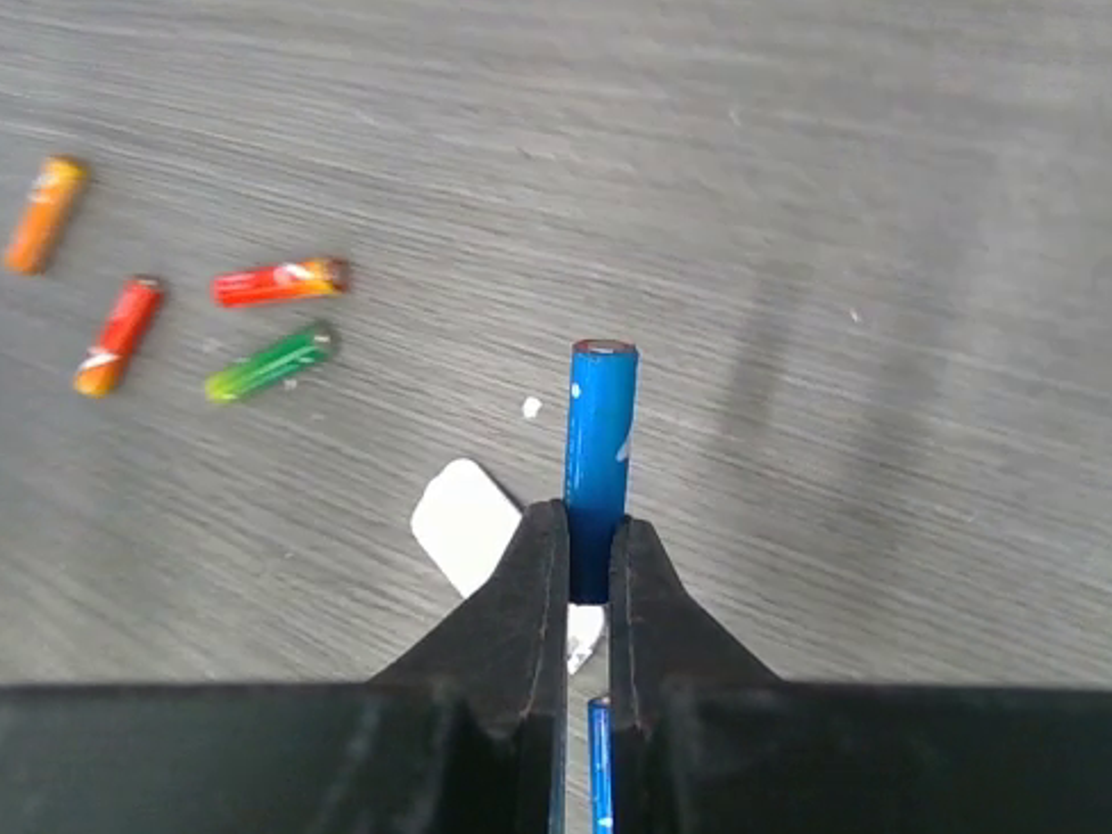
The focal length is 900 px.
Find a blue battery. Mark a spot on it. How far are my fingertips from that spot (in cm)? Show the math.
Where the fingertips would meet: pixel (592, 533), depth ≈ 14.9 cm
Blue battery: pixel (602, 415), depth ≈ 13.7 cm
Ahead = object depth − fingertip depth = 13.7 − 14.9 = -1.2 cm
Right of the fingertips ≈ 0.2 cm
Down from the fingertips ≈ -1.9 cm
Distance = √(ahead² + right² + down²) = √((-1.2)² + 0.2² + (-1.9)²) = 2.3 cm
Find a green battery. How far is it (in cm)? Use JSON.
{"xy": [270, 363], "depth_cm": 24.8}
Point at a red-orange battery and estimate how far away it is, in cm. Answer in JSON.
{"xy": [283, 281], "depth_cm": 24.5}
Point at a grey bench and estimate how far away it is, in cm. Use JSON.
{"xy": [971, 222], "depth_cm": 18.0}
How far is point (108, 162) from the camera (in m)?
0.290
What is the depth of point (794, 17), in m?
0.195
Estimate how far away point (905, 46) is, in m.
0.185
